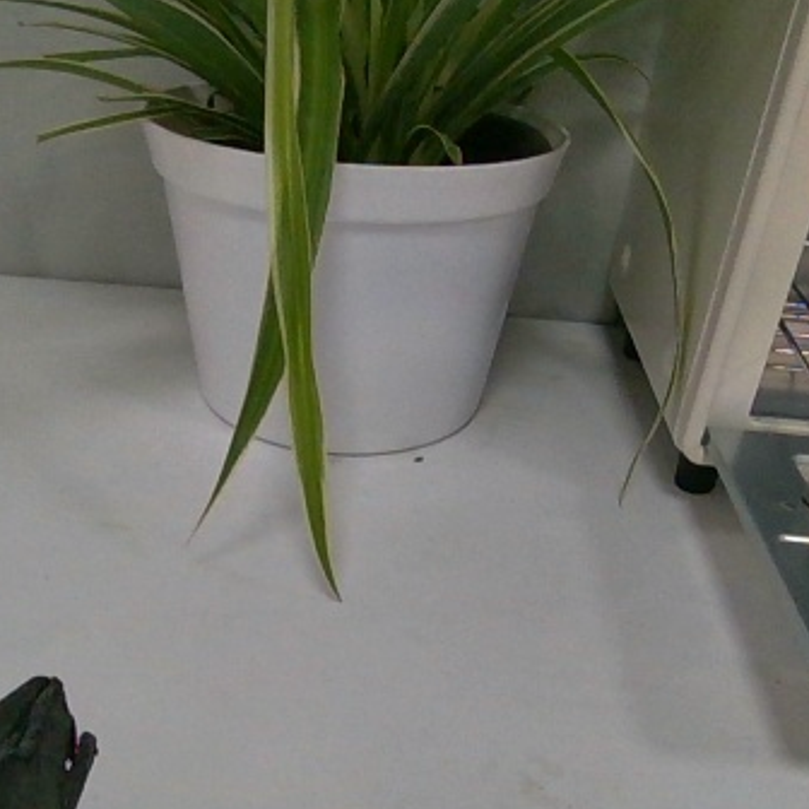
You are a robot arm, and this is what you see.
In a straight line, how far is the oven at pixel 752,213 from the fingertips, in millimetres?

292

